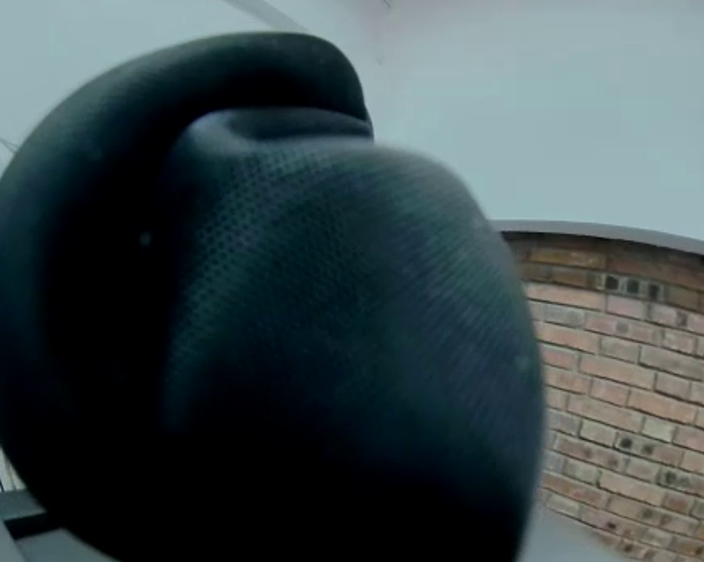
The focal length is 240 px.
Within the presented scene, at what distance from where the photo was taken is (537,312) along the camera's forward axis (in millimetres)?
675

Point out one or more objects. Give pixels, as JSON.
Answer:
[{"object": "bag", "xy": [278, 371]}]

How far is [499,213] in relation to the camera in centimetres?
67.0

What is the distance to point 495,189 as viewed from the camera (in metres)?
0.684

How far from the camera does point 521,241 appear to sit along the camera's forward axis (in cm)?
74.8

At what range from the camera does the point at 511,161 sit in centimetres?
66.0

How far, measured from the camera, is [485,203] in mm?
698
